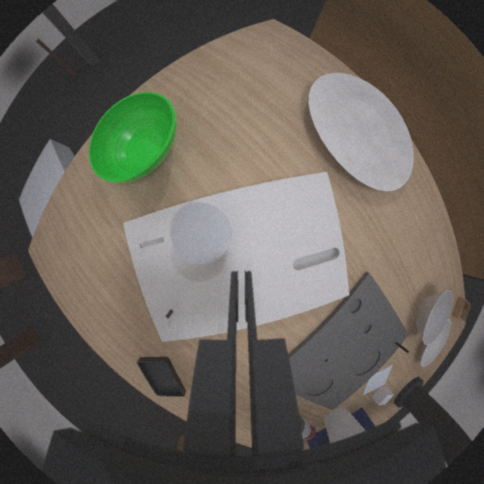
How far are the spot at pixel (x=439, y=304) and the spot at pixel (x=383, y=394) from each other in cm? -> 19 centimeters
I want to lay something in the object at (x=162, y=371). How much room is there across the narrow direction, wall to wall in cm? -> 4 centimeters
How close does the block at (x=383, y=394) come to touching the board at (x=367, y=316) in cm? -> 8 centimeters
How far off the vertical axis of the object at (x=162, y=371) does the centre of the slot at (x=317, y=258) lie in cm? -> 24 centimeters
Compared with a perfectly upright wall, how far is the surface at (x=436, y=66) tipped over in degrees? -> 0 degrees
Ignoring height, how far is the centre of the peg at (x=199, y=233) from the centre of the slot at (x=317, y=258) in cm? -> 11 centimeters
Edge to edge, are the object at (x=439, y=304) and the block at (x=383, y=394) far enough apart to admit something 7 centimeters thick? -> yes
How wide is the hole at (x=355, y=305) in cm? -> 2 centimeters
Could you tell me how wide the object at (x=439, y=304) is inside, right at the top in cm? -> 9 centimeters
